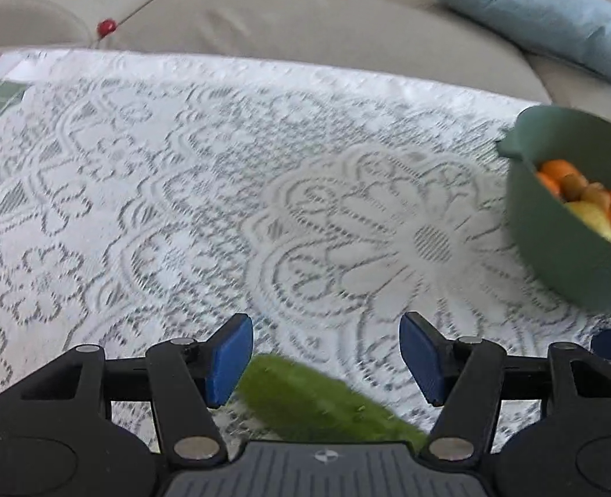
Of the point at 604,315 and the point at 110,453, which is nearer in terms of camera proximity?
the point at 110,453

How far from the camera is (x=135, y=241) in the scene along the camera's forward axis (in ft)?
0.930

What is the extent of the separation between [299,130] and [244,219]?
12.9cm

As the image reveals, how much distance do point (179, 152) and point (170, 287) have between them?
14.3cm

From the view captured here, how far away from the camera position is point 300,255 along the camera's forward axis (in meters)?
0.289

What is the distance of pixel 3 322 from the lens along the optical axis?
22.7cm

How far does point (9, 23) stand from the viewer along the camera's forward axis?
1.765 feet

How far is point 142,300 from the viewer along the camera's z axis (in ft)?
0.828

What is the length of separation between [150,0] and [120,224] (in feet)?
2.183

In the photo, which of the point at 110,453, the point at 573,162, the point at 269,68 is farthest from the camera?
the point at 269,68

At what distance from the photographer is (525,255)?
282 mm

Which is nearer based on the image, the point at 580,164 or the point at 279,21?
the point at 580,164

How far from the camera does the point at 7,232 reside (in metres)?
0.276

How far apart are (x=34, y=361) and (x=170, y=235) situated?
0.127 m

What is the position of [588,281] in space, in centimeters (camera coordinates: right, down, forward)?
(17.8, 2.4, 23.3)

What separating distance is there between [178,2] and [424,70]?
17.34 inches

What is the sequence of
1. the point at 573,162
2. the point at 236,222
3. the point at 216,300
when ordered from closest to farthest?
the point at 216,300 < the point at 236,222 < the point at 573,162

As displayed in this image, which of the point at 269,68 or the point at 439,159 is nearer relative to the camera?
the point at 439,159

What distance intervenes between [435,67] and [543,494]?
591mm

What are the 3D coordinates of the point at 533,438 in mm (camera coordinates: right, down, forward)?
(35, 30, 56)

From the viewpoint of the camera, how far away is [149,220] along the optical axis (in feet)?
0.974

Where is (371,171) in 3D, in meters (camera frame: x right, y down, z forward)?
(0.055, -0.064, 0.357)

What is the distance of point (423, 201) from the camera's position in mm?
335
